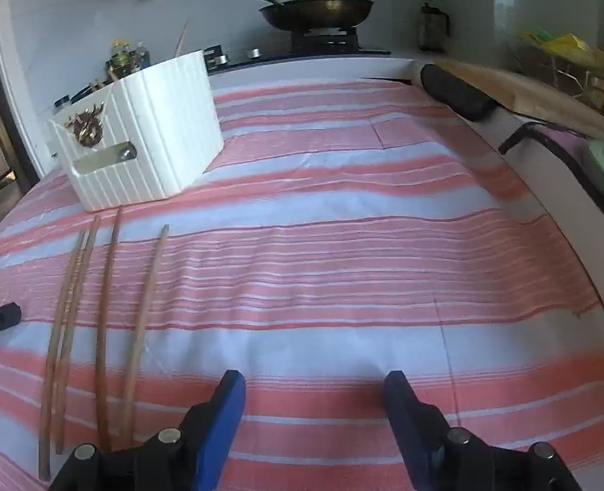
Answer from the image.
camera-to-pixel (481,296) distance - 13.9cm.
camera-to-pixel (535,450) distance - 4.5cm.
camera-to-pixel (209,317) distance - 15.5cm.
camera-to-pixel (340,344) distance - 13.3cm.
